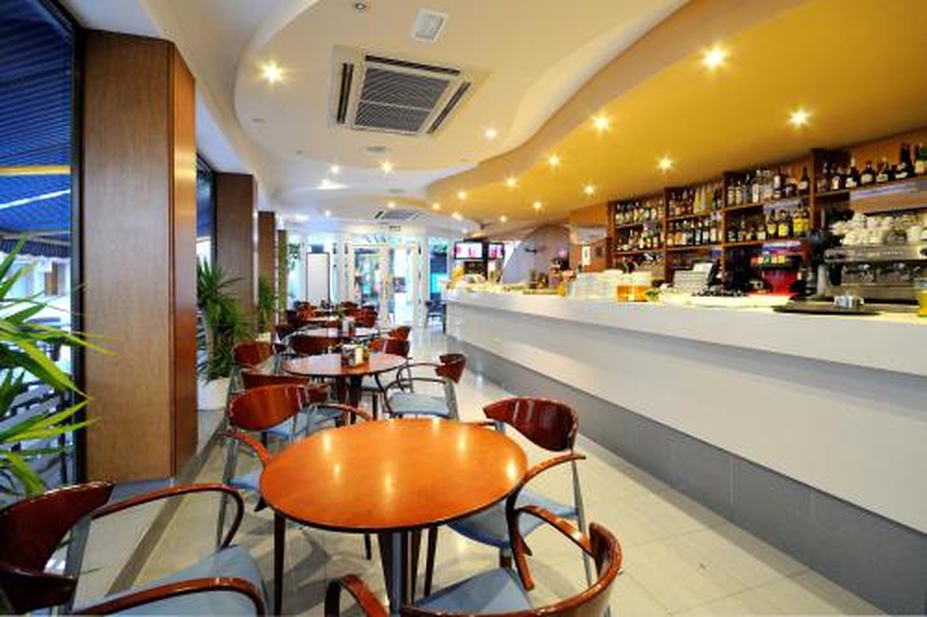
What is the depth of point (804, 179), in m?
4.926
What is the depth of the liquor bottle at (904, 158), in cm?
416.2
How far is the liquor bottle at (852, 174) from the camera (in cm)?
453.1
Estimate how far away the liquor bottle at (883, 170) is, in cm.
429.7
